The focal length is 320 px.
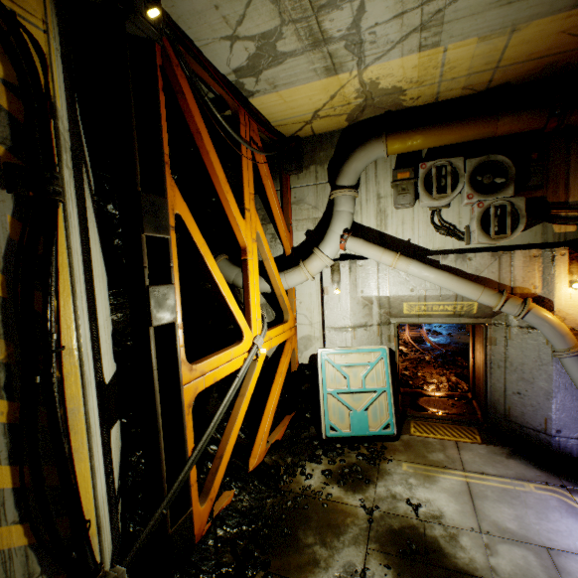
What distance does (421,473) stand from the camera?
230 inches

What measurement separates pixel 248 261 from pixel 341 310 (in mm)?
2750

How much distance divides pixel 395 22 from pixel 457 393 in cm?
875

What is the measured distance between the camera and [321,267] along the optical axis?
746 cm

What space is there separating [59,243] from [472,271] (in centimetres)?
702

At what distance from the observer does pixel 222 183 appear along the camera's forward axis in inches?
205

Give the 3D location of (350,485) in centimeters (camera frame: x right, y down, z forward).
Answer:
(109, 352, 560)

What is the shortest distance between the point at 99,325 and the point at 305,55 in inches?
194

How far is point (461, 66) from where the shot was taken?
5527mm

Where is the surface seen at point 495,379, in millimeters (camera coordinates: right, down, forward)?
(4587, 2039, 7100)

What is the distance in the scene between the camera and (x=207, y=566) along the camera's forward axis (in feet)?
13.0

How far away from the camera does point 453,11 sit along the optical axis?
434 cm

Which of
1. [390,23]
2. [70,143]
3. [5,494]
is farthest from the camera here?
[390,23]

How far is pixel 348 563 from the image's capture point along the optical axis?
4076 millimetres

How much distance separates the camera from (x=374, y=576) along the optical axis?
3890 millimetres

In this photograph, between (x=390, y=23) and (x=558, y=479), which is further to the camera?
(x=558, y=479)

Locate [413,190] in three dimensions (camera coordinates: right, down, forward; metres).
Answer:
(2.65, -2.09, 6.90)

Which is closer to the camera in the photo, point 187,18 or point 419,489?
point 187,18

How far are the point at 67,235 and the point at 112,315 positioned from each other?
2.85m

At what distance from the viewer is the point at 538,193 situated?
647 cm

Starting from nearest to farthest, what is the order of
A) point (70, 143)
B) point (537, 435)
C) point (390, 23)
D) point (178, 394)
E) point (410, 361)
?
point (70, 143), point (178, 394), point (390, 23), point (537, 435), point (410, 361)

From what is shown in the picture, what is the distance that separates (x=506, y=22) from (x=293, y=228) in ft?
17.0
